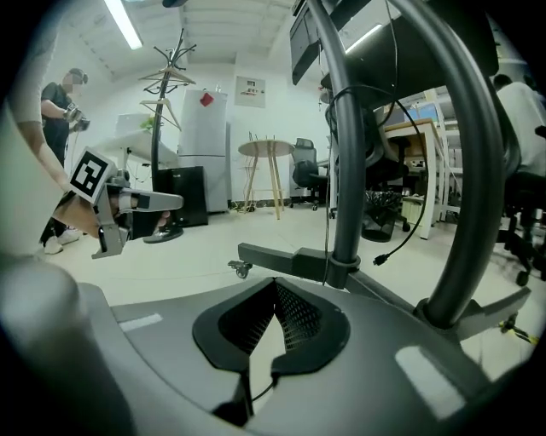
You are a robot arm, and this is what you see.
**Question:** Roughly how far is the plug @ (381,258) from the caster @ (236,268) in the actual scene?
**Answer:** 39.1 cm

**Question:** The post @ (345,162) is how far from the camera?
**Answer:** 20.4 cm

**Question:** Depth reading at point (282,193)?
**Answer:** 205.4 cm

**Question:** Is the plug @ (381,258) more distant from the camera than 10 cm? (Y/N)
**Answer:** Y

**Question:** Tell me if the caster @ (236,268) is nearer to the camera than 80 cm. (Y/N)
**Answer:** Y

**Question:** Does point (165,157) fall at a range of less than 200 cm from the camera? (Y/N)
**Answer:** Y

